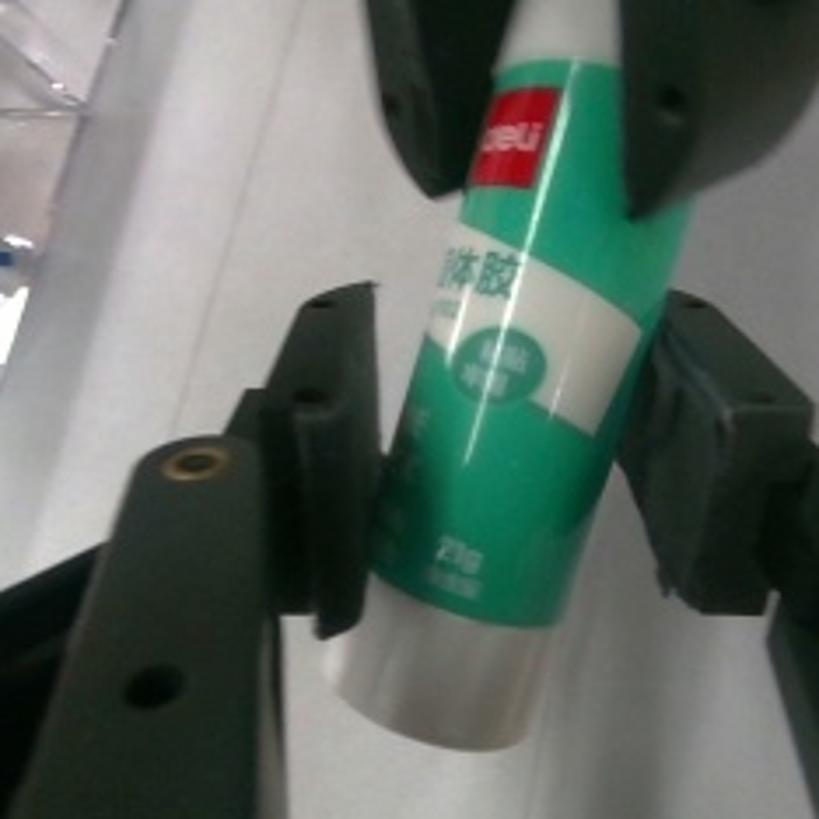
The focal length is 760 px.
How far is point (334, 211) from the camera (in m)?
0.168
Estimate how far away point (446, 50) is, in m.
0.089
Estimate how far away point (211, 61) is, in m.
0.193
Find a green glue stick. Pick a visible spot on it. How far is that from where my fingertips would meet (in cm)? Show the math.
Where the fingertips would meet: at (481, 387), depth ≈ 10.8 cm
Green glue stick: at (554, 278), depth ≈ 7.1 cm
Ahead = object depth - fingertip depth = 7.1 - 10.8 = -3.7 cm
Right of the fingertips ≈ 0.5 cm
Down from the fingertips ≈ -0.9 cm
Total distance = √(ahead² + right² + down²) = √((-3.7)² + 0.5² + (-0.9)²) = 3.8 cm
